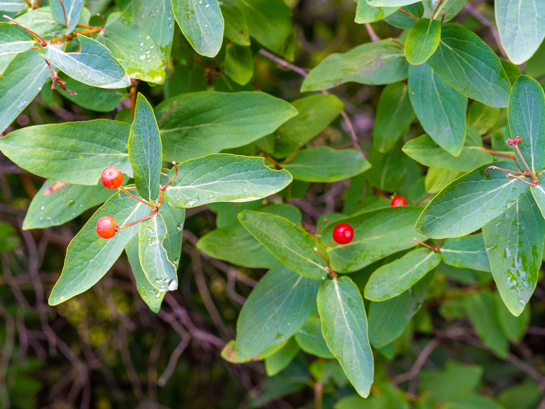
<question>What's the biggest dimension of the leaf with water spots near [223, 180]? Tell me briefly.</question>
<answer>3.8 cm, roughly.</answer>
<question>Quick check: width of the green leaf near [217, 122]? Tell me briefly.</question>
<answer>Somewhere near 2.2 cm.</answer>
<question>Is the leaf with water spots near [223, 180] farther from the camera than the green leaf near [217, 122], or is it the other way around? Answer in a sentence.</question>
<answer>The green leaf sits farther back.</answer>
